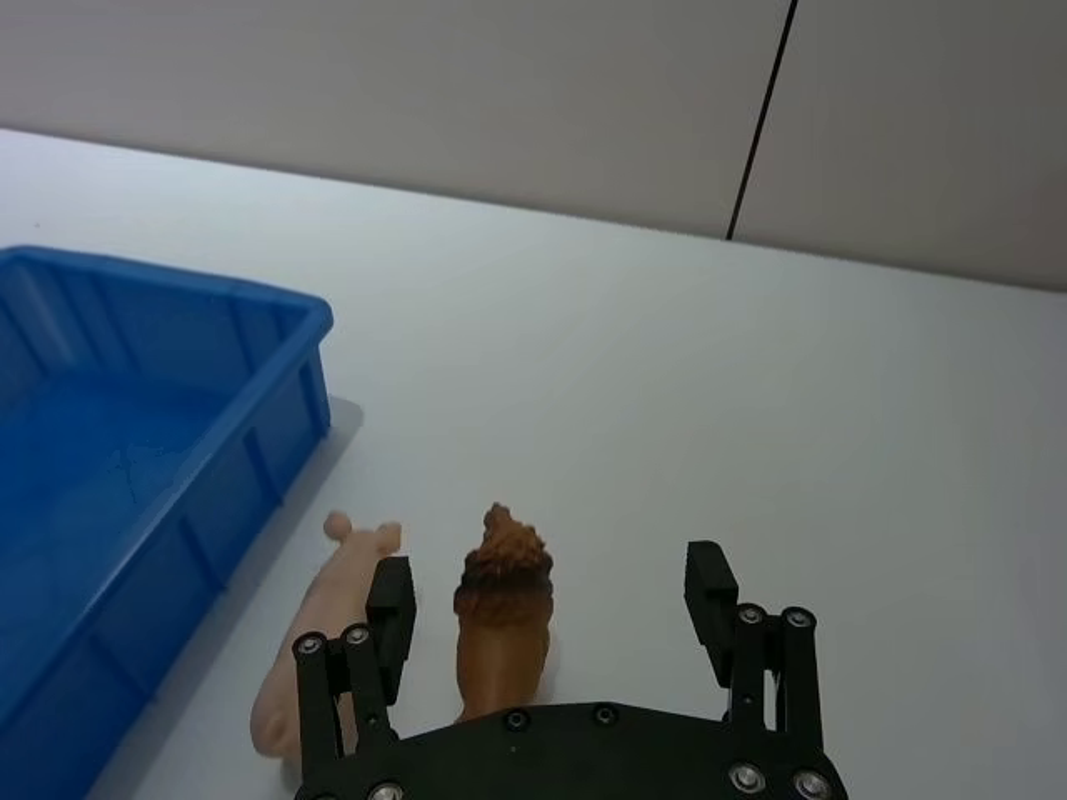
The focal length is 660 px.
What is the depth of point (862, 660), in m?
0.267
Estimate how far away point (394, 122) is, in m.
0.527
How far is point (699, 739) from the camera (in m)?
0.107
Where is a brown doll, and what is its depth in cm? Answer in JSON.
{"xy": [502, 600], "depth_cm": 21.0}
